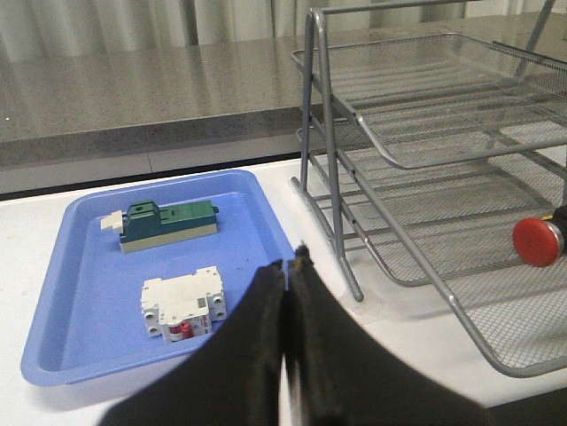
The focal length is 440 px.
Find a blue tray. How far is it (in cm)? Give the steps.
Location: (87, 333)
Edges: (39, 299), (284, 236)
Size in the image = √((284 − 39)² + (299 − 236)²) = 253 px
Actual size ≈ 25.5 cm
Distance from the camera = focal length × actual size ÷ size in the image = 440 × 25.5 ÷ 253 = 44.3 cm
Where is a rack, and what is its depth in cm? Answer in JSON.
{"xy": [444, 151], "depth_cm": 39.3}
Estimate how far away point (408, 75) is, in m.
0.576
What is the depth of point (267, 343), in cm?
7.4
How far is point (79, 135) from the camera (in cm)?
63.6
